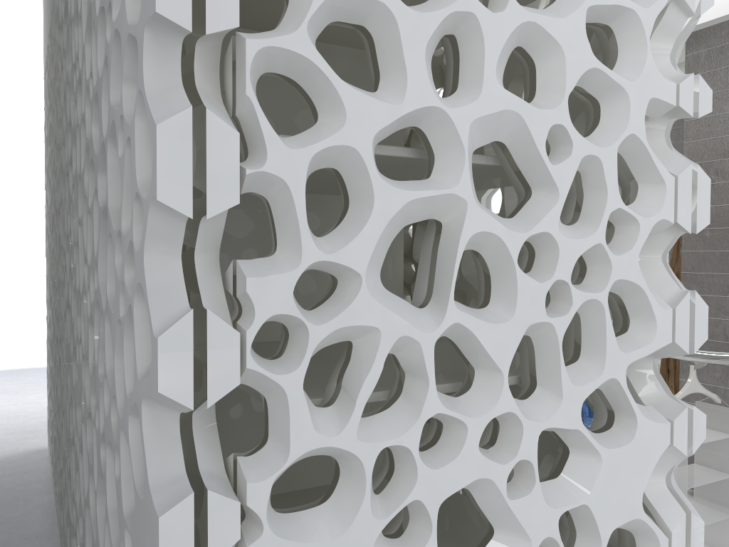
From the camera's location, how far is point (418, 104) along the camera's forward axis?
109cm

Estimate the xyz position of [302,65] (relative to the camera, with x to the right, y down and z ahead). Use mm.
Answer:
(-99, -330, 1005)

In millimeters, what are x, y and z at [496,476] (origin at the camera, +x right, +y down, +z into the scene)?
(250, 385, 1196)

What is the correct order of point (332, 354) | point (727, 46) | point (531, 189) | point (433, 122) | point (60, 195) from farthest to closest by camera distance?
point (727, 46), point (60, 195), point (332, 354), point (531, 189), point (433, 122)

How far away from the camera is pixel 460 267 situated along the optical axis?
2143 millimetres

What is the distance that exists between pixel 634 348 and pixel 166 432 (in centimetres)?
98

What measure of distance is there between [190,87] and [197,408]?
0.55 m

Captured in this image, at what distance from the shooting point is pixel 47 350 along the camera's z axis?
516 centimetres

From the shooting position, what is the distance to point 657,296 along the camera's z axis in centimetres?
145

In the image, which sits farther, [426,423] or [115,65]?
[426,423]

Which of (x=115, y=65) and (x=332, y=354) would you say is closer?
(x=115, y=65)

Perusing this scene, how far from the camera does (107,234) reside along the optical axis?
1407 millimetres

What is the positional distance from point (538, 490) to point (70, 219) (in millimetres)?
2043

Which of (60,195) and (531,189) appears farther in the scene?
(60,195)

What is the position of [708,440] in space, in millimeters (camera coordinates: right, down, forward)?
(1591, 772, 2918)

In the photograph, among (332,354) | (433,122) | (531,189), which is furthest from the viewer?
(332,354)

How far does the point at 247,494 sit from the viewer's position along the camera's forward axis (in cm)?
96

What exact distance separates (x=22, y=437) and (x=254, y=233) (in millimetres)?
4851

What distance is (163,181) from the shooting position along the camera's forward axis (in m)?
0.89

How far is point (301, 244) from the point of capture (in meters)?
1.00

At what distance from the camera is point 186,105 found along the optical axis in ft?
3.01

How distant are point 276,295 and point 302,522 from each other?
1.26ft

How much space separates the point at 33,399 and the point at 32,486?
303cm
